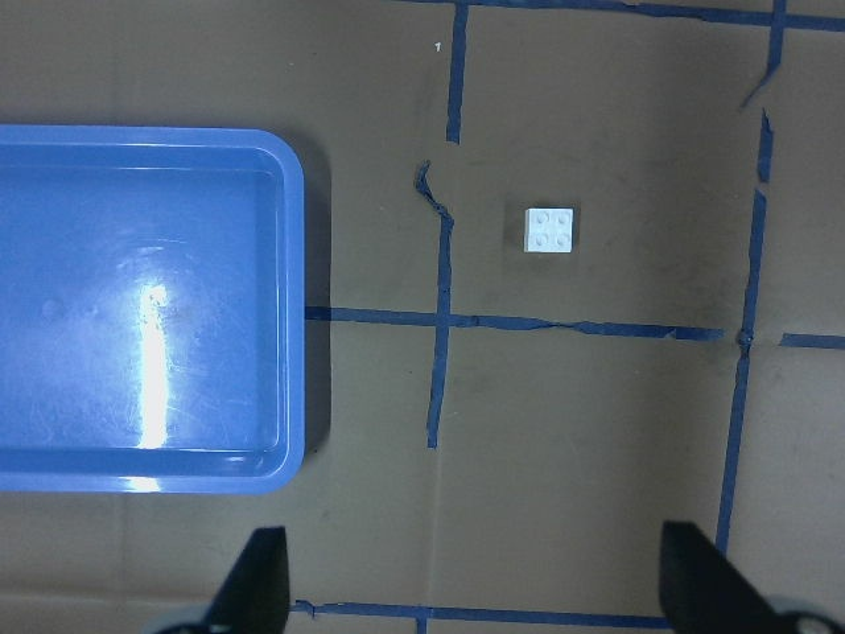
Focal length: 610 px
**Question:** In this wrist-cam shot, is the white block right of the fingers? (yes/no)
**Answer:** yes

**Question:** Up or down in my own frame, to aim at the white block?
**Answer:** up

**Question:** Teleop check — nudging the hand 40 cm forward, would it still be short of the white block? (yes/no)
**Answer:** no

